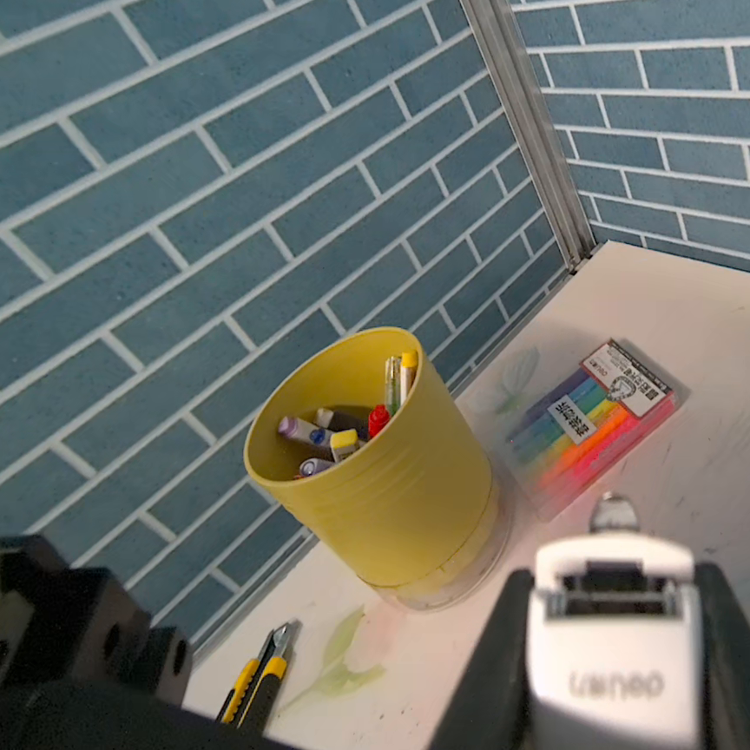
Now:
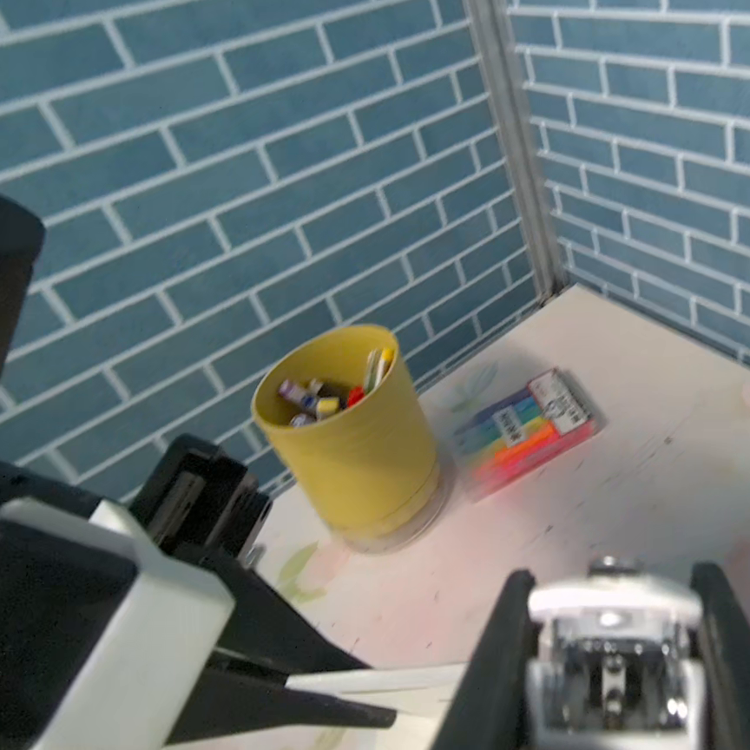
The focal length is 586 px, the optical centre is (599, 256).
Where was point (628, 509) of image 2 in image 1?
[745, 496]
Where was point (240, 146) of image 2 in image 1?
[173, 131]
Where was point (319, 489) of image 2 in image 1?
[351, 544]
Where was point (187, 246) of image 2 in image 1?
[130, 270]
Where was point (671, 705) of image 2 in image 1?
moved
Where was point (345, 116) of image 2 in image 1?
[301, 76]
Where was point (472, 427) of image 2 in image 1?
[526, 428]
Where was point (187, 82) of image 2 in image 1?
[80, 54]
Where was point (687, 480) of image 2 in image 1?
out of view
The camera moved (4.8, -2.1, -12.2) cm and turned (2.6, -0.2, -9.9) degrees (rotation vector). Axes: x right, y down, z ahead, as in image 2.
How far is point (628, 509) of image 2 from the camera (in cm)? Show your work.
In image 1: (745, 496)
Lens distortion: small, but non-square pixels can throw off triangulation
Depth by eye ≈ 52.4 cm
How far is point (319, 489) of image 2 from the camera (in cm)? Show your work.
In image 1: (351, 544)
Lens distortion: small, but non-square pixels can throw off triangulation
Depth by eye ≈ 47.7 cm
